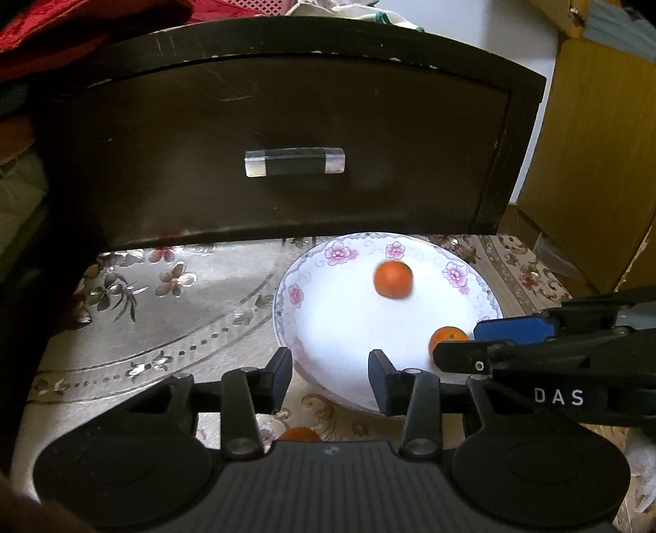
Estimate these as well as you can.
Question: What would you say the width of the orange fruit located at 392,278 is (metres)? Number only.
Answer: 0.033

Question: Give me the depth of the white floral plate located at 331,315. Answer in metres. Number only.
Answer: 0.246

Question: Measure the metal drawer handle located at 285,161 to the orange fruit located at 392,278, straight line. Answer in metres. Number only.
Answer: 0.137

